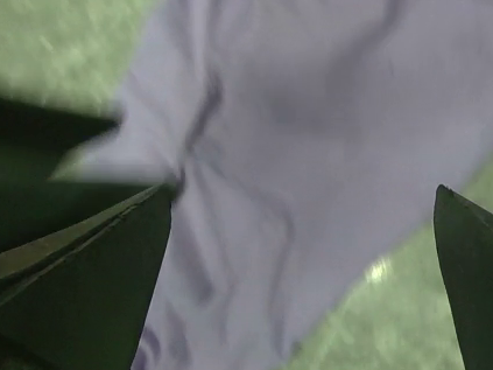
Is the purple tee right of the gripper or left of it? Right
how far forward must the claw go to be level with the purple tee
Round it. 15 centimetres
